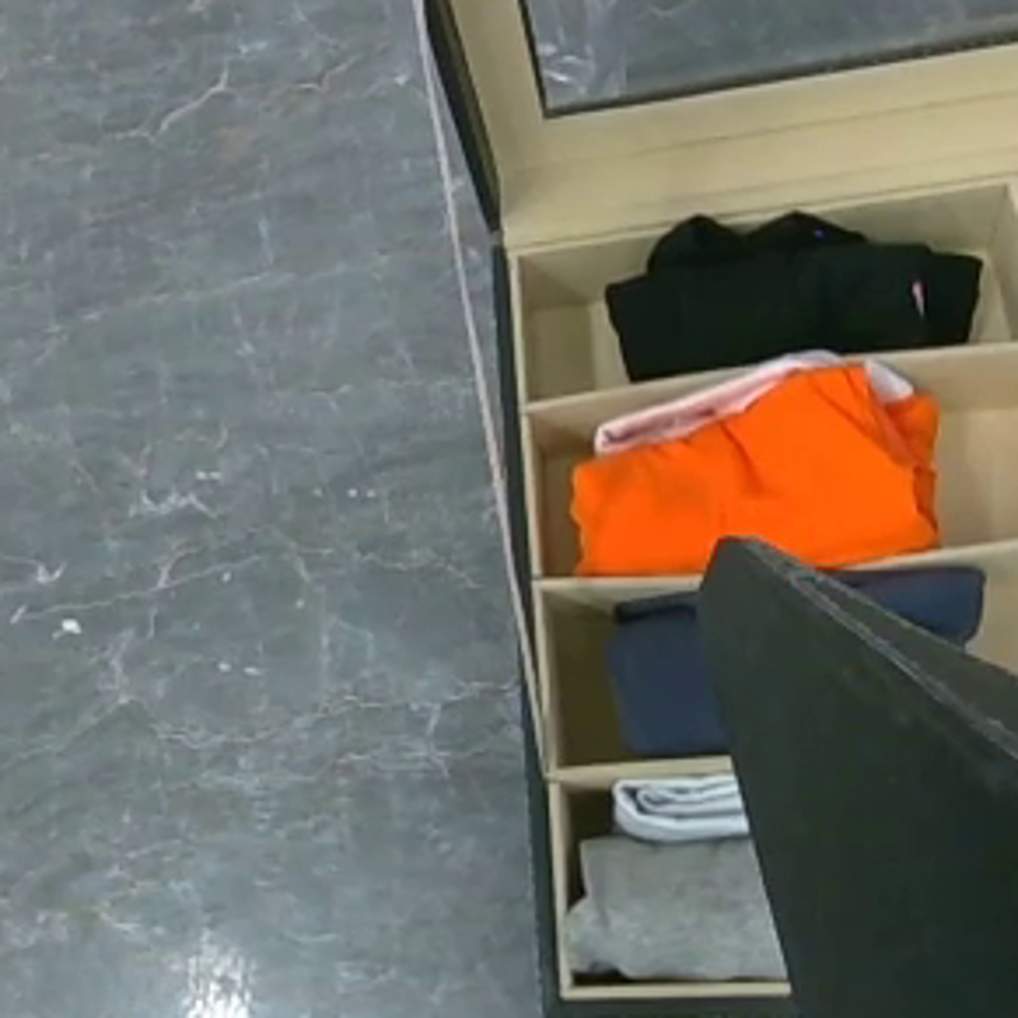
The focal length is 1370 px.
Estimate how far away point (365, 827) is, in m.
0.452
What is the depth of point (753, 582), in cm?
13.3
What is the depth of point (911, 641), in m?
0.108
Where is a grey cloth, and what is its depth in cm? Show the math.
Position in the image: (669, 911)
Edge pixels: (676, 844), (676, 977)
Span in the image = 977 - 844 = 133 px
True span ≈ 3.4 cm
Distance = focal length × true span / span in the image = 1370 × 3.4 / 133 = 35.0 cm
